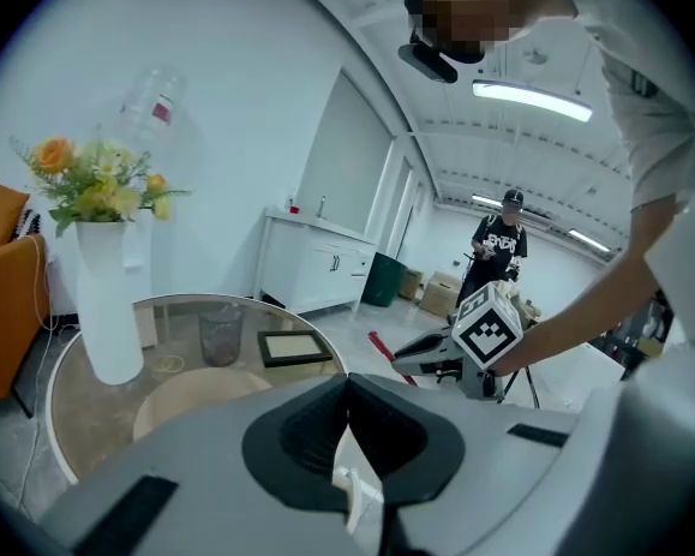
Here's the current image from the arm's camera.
**Question:** Please compare the point at (358, 203) and the point at (395, 232) and say which is nearer to the camera.
**Answer:** point at (358, 203)

**Question:** I need to know: is the point at (438, 358) over 0.1 metres from the camera? Reply YES or NO.
**Answer:** YES

**Question:** Depth of the point at (195, 304) from the viewer in meters? A rough figure will do. Just the number.
**Answer:** 0.4

